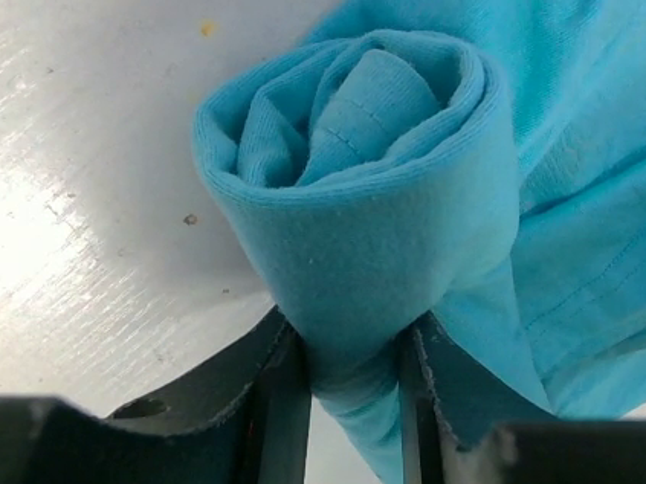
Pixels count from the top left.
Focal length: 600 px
Question: Is it pixel (x=507, y=339) or pixel (x=161, y=25) that's closer to the camera?
Answer: pixel (x=161, y=25)

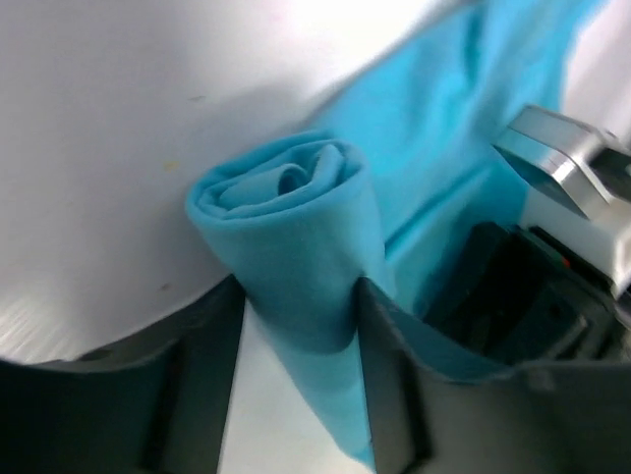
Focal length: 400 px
Question: Is it pixel (x=270, y=114) or pixel (x=471, y=87) that's closer to the camera?
Answer: pixel (x=270, y=114)

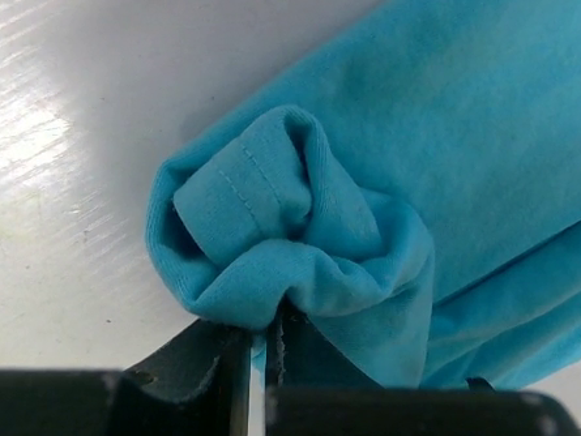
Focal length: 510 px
Question: Is it pixel (x=436, y=286) or pixel (x=340, y=375) that's closer to the camera?
Answer: pixel (x=340, y=375)

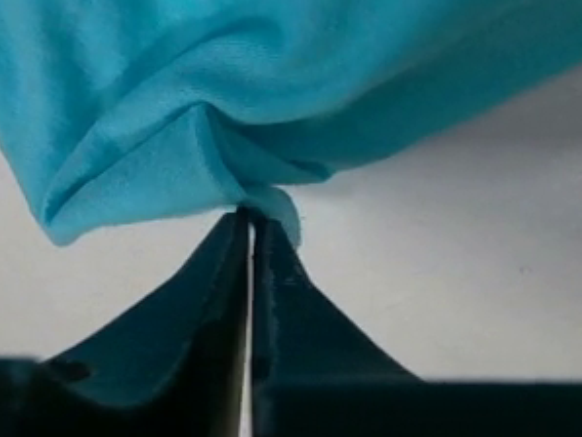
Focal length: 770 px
Question: Is it pixel (x=526, y=55) or pixel (x=307, y=324) that's closer to the camera?
Answer: pixel (x=307, y=324)

